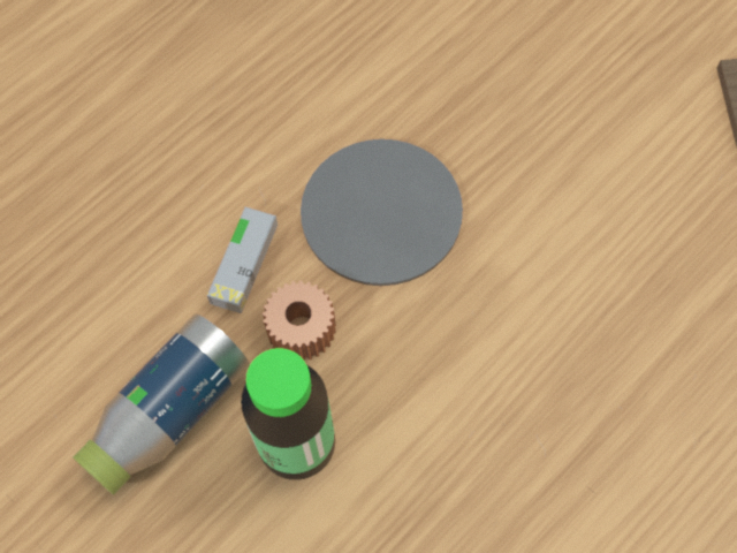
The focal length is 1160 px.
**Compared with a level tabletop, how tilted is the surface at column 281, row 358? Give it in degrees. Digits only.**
0

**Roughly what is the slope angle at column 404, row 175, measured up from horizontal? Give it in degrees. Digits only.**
0

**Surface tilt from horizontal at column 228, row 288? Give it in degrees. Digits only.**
0

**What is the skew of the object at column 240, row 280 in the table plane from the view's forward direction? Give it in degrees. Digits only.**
22

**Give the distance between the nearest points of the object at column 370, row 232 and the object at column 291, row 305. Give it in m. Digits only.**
0.020

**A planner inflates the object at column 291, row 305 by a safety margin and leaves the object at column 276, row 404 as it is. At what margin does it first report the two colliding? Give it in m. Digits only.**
0.026

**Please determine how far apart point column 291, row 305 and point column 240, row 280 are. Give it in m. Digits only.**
0.037

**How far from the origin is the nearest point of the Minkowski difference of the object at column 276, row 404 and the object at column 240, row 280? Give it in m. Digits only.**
0.063

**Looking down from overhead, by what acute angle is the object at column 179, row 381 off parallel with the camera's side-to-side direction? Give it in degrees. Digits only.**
50

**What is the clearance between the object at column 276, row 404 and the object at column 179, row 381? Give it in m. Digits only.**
0.023

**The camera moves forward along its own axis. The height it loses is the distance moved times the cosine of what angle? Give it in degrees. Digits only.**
24

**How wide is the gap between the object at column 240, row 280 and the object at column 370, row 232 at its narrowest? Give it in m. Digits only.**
0.014

